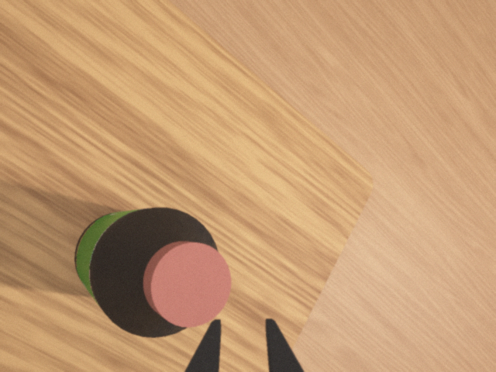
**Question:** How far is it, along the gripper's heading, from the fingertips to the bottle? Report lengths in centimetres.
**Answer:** 4.2 cm forward.

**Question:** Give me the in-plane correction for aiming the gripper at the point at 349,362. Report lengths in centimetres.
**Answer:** You'd go 8.9 cm to the right and 19.4 cm down.

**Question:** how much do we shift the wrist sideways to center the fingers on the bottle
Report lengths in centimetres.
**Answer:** Looks like 2.8 cm to the left.

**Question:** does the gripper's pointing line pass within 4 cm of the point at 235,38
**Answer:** no

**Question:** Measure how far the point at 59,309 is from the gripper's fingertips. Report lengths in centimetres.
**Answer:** The gap is 21.0 cm.

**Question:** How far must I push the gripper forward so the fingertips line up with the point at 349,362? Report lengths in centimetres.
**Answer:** 20.1 cm more.

